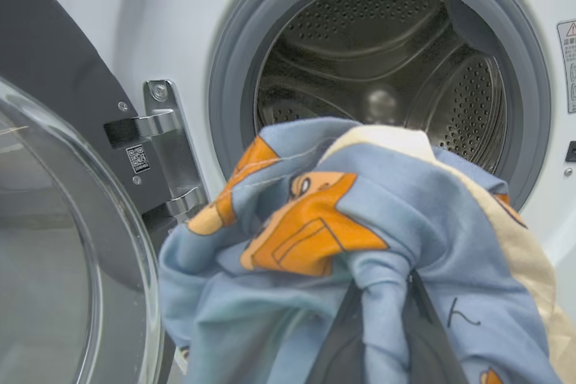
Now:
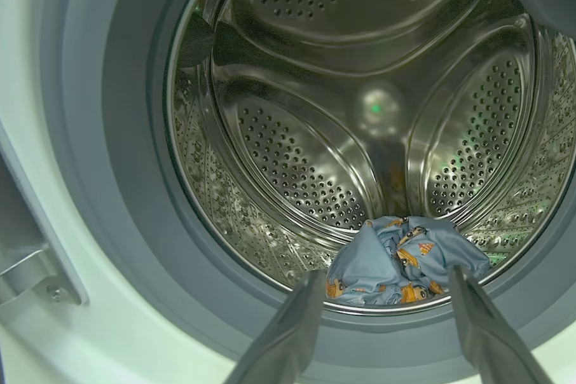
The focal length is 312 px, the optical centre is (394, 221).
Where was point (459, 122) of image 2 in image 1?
[445, 112]
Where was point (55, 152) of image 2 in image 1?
[214, 129]
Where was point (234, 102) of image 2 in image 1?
[270, 105]
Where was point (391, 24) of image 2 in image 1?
[387, 41]
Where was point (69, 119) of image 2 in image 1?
[224, 112]
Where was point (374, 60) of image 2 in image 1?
[375, 68]
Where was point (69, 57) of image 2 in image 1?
[228, 82]
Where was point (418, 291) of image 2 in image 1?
hidden
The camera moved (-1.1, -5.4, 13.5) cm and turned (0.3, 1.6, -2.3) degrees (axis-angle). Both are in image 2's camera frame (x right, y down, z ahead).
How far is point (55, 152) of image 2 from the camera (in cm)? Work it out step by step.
Same point in image 1: (214, 129)
Lens distortion: too large to triangulate
Estimated depth ≈ 13.0 cm
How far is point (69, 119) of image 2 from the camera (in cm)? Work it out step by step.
Same point in image 1: (224, 112)
Lens distortion: too large to triangulate
Estimated depth ≈ 12.5 cm
